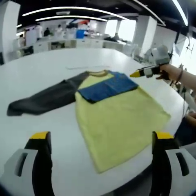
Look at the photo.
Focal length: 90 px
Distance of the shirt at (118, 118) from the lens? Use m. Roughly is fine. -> About 0.27 m
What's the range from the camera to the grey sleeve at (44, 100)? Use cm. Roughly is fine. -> About 27 cm
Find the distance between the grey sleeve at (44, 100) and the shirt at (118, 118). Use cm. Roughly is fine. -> About 26 cm
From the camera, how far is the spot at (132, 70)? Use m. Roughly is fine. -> About 0.60 m
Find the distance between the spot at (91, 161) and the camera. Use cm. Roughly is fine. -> About 16 cm
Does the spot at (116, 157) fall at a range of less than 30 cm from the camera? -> Yes
